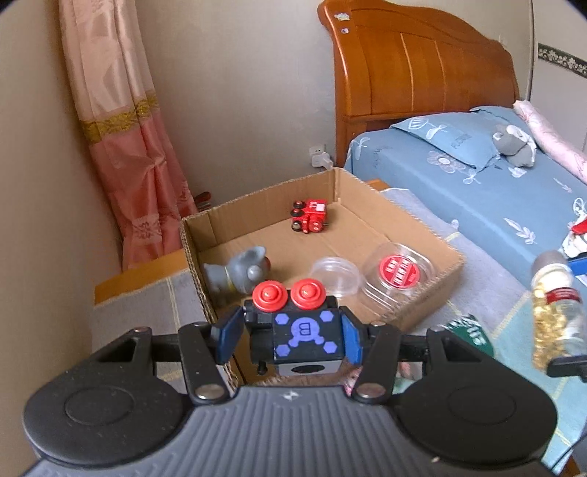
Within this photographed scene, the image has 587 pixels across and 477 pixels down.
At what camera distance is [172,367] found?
0.845 feet

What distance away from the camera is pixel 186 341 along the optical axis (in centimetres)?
8.7

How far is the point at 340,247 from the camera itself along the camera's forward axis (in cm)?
36.3

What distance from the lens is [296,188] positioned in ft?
1.305

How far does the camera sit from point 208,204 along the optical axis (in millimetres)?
1073

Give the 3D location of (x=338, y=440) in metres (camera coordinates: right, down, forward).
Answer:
(0.009, 0.037, 0.042)

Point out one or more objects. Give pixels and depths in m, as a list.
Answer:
- red round label (398, 273): 0.267 m

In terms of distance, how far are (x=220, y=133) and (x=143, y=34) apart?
0.524m

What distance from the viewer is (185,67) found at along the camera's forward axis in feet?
2.556

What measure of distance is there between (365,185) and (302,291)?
0.887 ft

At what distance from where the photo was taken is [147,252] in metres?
0.683

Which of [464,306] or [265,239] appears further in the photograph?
[265,239]

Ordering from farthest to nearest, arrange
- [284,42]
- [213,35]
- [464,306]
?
[284,42]
[213,35]
[464,306]

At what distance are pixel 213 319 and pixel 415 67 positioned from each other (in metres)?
1.308

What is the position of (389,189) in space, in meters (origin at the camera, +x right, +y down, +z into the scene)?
(0.188, -0.109, 0.489)

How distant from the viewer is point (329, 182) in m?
0.421

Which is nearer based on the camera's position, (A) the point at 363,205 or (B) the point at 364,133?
(A) the point at 363,205

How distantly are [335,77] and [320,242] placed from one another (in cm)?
87.8
